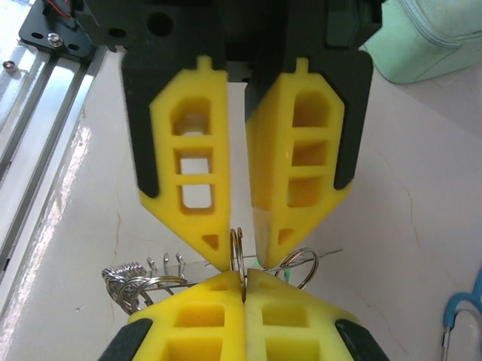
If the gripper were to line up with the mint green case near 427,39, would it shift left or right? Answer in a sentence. To grasp the mint green case near 427,39, the jaws have to slide right.
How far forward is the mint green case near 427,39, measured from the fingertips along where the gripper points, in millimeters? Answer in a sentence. Ignoring sideways offset, the mint green case near 427,39 is ahead of the fingertips along the gripper's axis by 335 millimeters.
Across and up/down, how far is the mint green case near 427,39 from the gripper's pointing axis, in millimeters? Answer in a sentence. The in-plane displacement from the gripper axis to the mint green case near 427,39 amounts to 227 millimeters right and 65 millimeters up.
